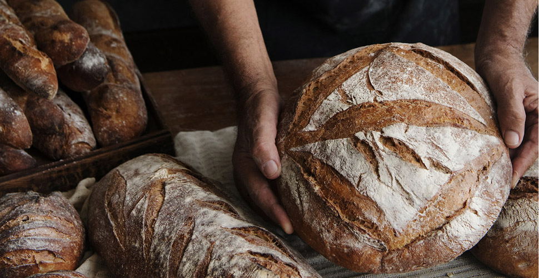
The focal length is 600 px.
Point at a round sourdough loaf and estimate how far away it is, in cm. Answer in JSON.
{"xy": [392, 158], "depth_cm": 73.2}
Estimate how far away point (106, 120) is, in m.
1.02
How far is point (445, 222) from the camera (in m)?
0.72
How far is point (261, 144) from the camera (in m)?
0.79
